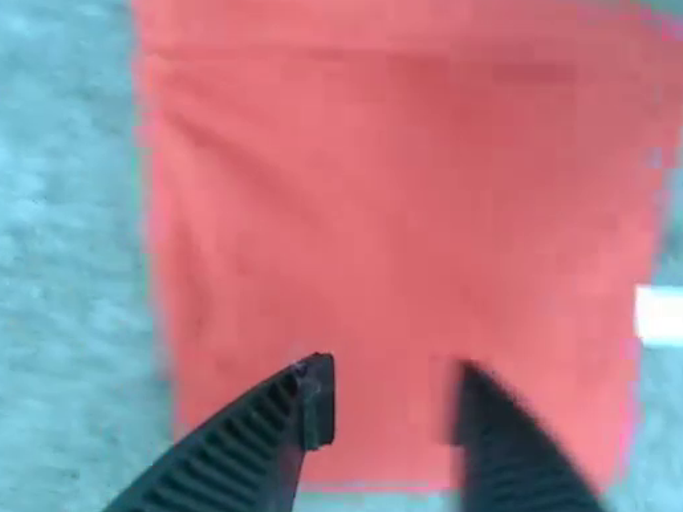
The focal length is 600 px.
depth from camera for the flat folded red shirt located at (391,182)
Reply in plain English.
The estimated depth of the flat folded red shirt located at (391,182) from the camera is 190 mm.
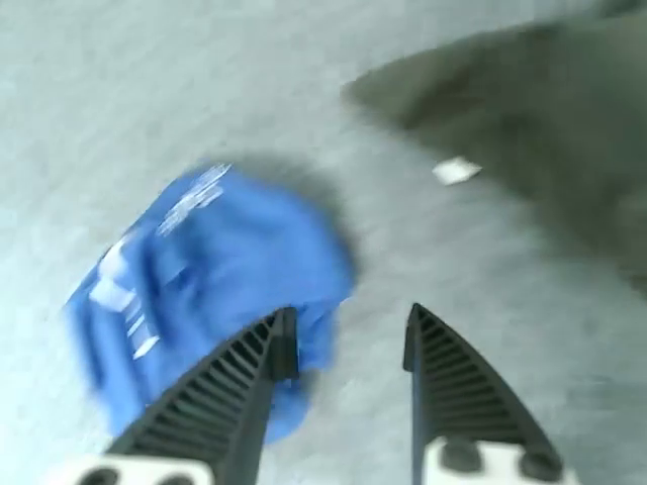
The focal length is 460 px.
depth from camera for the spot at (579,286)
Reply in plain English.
The estimated depth of the spot at (579,286) from the camera is 255 mm.
